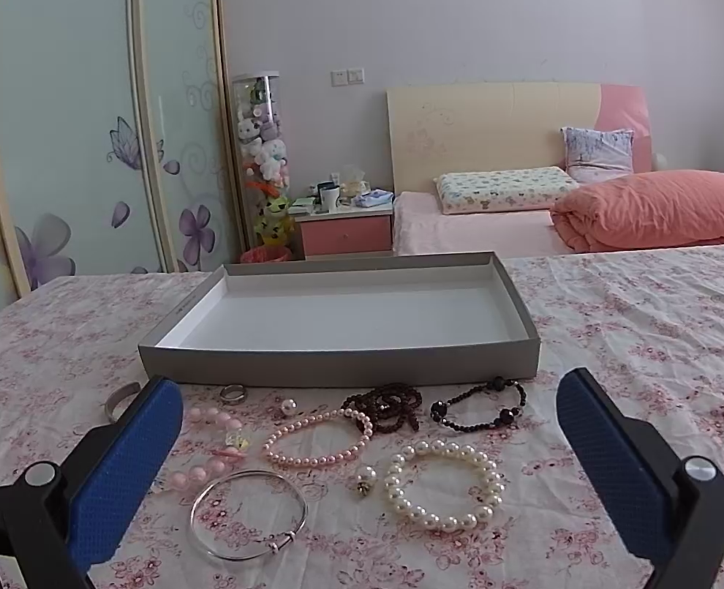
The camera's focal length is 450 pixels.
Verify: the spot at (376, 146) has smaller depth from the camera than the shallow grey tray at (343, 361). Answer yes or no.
No.
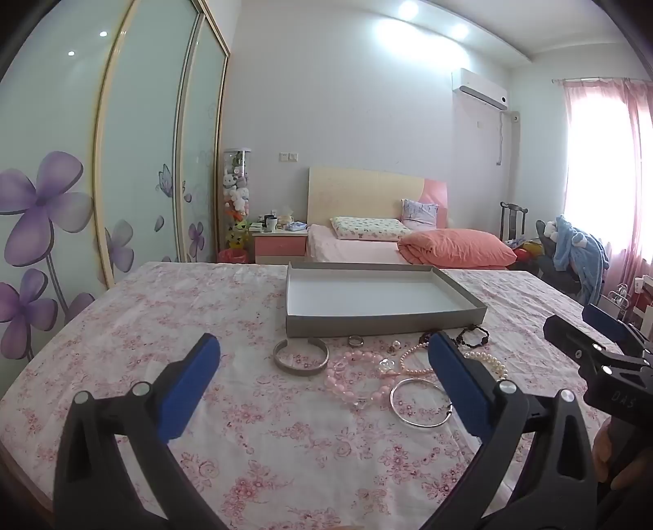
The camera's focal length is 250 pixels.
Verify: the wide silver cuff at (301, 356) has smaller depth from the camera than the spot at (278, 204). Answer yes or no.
Yes.
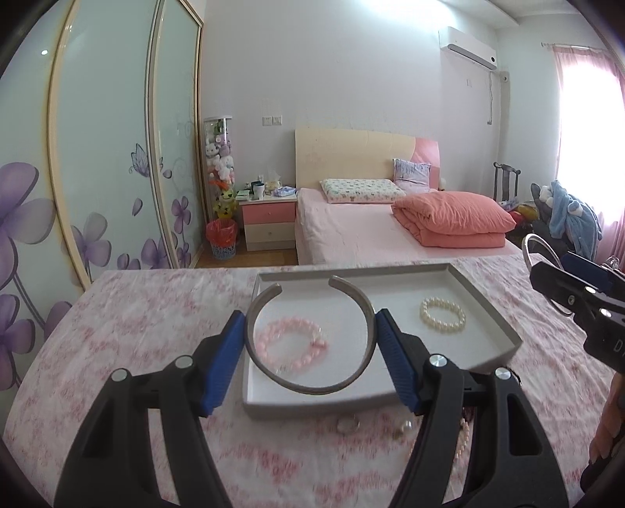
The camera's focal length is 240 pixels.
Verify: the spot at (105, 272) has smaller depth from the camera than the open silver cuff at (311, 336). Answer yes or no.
No.
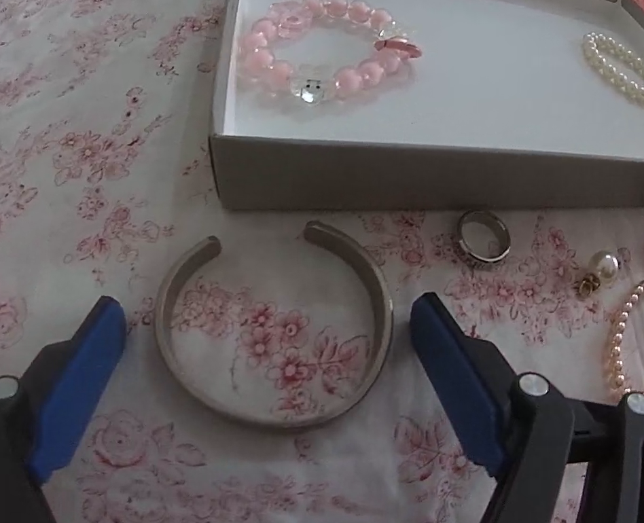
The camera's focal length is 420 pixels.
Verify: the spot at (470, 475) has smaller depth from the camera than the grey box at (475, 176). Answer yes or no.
Yes.
